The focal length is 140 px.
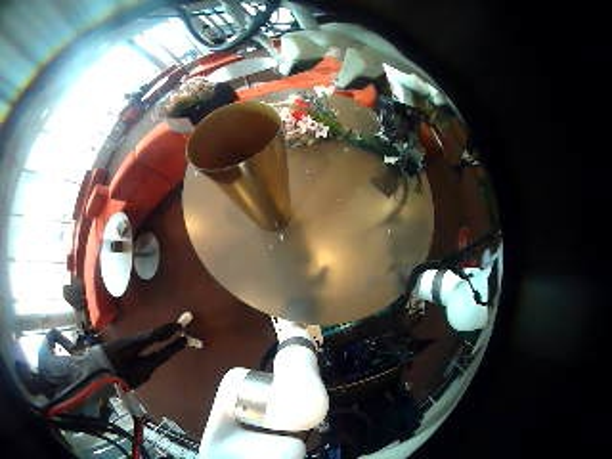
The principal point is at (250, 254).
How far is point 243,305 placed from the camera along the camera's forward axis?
1.190 metres

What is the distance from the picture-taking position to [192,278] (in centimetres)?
135.7

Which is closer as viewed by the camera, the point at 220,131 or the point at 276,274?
the point at 220,131

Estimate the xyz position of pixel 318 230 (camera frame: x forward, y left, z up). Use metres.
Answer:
(0.344, -0.180, 0.063)

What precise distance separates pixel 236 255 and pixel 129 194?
59.62 inches

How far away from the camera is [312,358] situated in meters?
0.225

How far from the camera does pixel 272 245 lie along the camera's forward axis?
379mm

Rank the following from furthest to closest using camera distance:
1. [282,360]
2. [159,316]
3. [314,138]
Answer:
[159,316] → [314,138] → [282,360]

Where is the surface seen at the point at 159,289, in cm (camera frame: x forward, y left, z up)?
(149.2, 104.3, -41.4)

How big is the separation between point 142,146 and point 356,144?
1.510 meters

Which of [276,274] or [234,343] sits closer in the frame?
[276,274]

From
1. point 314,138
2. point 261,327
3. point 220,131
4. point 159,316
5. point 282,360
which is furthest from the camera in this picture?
point 159,316

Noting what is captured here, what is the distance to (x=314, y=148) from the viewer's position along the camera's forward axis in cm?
34.8

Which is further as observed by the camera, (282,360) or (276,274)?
(276,274)

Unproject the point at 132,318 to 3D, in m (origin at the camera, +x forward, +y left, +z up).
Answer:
(1.663, 1.740, -0.964)

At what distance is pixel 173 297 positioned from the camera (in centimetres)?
142.4

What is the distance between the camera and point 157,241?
5.016 feet

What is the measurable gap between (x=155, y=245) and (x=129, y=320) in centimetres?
140.1

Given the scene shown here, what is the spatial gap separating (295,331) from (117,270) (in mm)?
1646

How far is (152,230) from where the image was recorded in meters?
1.582

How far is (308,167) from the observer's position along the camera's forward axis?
13.94 inches

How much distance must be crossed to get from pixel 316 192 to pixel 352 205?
106 mm

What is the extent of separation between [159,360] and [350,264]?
1.339 meters
